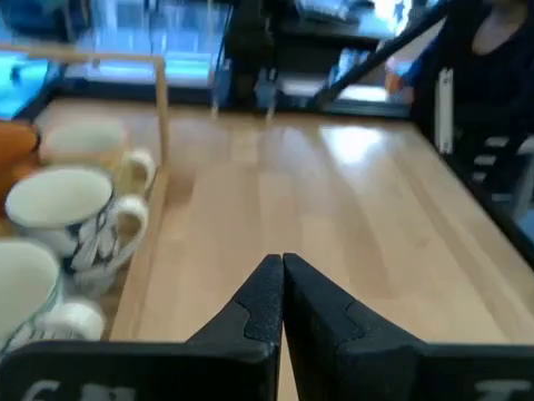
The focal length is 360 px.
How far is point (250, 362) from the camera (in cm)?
3.5
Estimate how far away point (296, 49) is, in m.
1.107
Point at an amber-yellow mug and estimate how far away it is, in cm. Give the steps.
Position in the image: (88, 140)
Opposite edges: (52, 129), (154, 173)
Size in the image = sqrt((154 - 52)**2 + (173 - 129)**2) = 111 px
True size ~ 11.6 cm
Distance = focal length * true size / size in the image = 360 * 11.6 / 111 = 37.6 cm
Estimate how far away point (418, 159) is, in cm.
63.4
